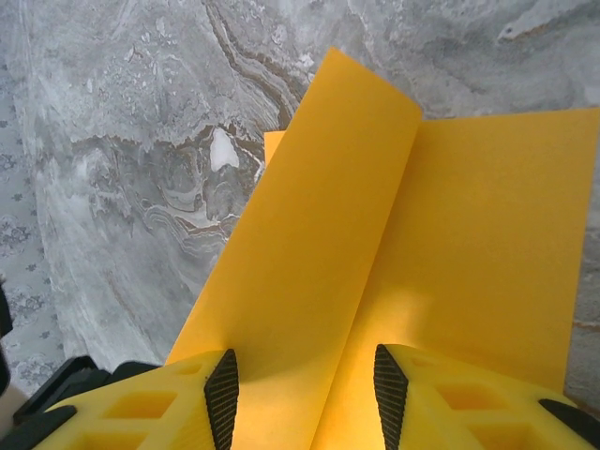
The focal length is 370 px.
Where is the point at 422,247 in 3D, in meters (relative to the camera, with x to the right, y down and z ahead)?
(0.031, 0.006, 0.093)

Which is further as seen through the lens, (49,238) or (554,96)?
(49,238)

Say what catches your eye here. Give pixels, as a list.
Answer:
- paper (374, 245)

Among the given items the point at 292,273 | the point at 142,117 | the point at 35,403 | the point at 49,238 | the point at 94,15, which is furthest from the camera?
the point at 49,238

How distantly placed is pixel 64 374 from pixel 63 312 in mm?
431

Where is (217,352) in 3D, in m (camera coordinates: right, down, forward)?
(-0.020, 0.030, 0.087)

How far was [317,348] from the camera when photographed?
97 mm

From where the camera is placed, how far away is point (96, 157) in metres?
0.28

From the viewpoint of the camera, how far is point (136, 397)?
7.0 centimetres

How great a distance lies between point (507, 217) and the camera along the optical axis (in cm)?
7.7

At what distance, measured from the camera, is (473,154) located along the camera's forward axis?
0.08 m

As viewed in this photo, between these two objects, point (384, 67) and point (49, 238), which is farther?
point (49, 238)

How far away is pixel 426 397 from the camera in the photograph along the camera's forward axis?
64mm

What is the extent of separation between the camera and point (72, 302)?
17.84 inches

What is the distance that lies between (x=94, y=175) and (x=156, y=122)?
13.5cm

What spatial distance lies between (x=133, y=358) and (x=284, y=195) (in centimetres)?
27.7

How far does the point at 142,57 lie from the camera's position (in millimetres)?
194

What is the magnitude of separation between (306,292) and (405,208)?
33mm
